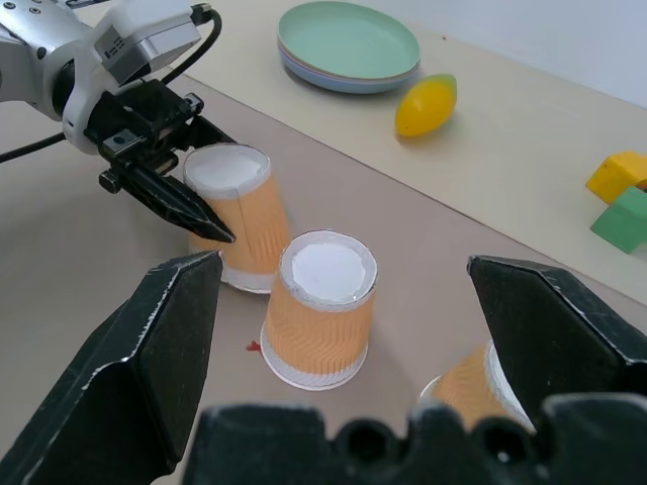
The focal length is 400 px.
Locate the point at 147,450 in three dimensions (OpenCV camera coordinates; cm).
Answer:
(-2.8, 3.4, 6.4)

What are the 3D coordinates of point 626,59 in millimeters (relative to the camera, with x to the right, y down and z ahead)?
(437, -258, 566)

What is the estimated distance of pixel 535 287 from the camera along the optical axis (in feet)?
0.248

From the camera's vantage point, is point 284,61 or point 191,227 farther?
point 284,61

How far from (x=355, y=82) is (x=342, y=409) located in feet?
1.218

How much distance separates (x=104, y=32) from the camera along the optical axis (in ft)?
0.653

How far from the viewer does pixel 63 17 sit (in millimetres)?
239

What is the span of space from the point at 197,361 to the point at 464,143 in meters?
0.457

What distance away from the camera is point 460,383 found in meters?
0.216

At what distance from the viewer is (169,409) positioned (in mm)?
65

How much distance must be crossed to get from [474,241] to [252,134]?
250 mm

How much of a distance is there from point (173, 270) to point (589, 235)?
1.402 feet

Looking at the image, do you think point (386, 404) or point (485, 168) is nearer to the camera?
point (386, 404)

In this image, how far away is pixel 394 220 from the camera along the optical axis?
1.210ft

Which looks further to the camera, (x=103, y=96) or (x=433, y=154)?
(x=433, y=154)

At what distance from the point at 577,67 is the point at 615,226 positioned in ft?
1.155

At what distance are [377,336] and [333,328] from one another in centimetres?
8.3

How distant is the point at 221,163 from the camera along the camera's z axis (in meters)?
0.255

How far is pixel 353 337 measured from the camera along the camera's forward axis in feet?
0.748

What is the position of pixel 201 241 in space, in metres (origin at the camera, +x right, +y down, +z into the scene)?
(-0.080, 0.001, 0.275)

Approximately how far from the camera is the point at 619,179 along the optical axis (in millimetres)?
410

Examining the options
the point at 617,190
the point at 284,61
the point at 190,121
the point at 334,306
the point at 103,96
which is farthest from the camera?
the point at 284,61

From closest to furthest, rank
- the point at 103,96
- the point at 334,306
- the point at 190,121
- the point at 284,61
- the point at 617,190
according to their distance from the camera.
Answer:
1. the point at 334,306
2. the point at 103,96
3. the point at 190,121
4. the point at 617,190
5. the point at 284,61
